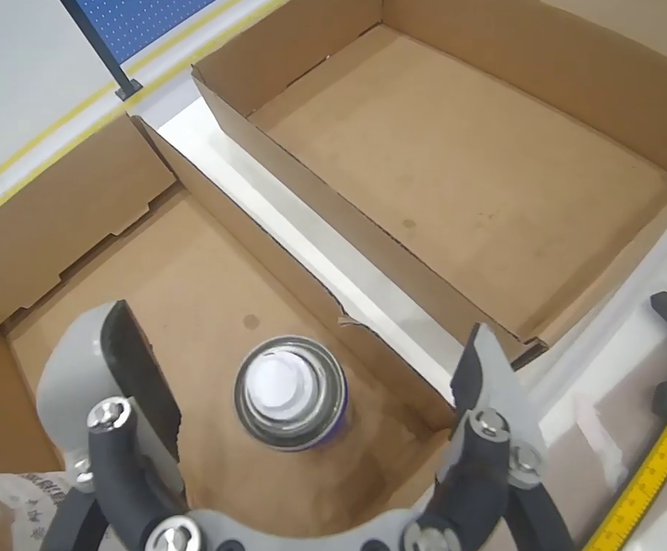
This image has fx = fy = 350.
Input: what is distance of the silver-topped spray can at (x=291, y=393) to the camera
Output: 111 mm
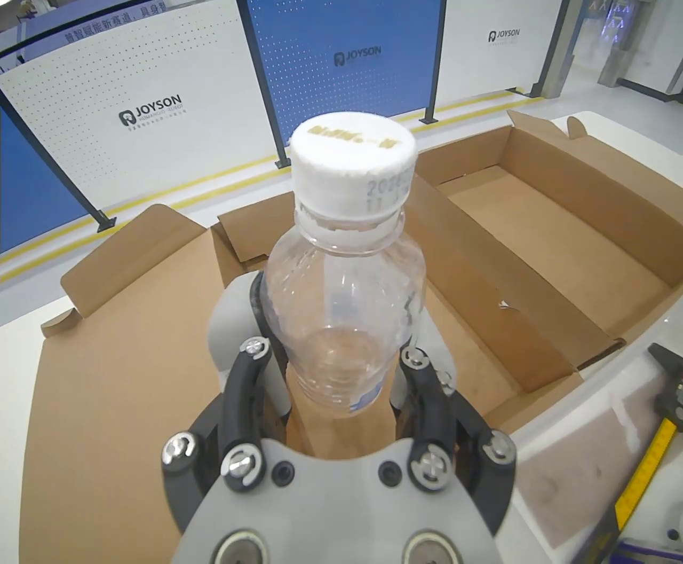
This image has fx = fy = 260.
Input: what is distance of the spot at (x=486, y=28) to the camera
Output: 1945 mm
